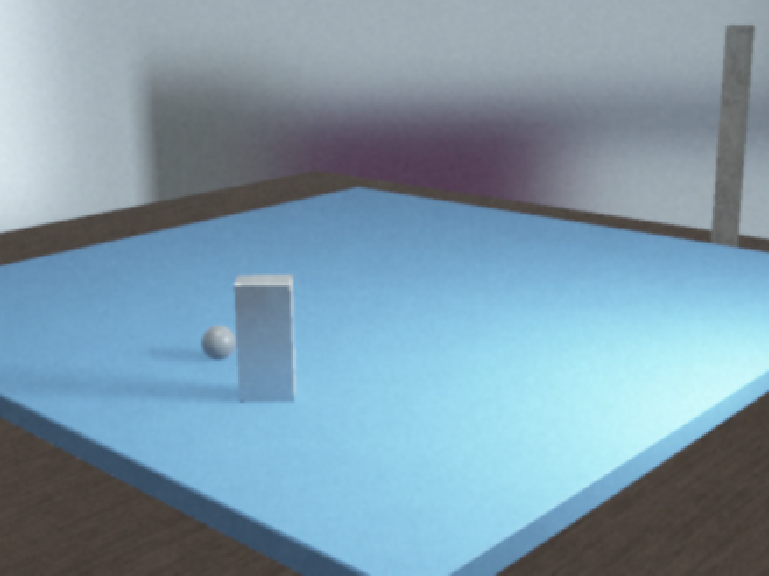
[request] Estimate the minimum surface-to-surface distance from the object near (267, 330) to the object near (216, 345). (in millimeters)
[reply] 88 mm
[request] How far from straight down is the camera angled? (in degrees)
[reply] 74°
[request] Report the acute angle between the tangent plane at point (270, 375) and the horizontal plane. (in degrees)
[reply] 90°
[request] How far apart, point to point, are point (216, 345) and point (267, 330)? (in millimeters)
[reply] 147 mm
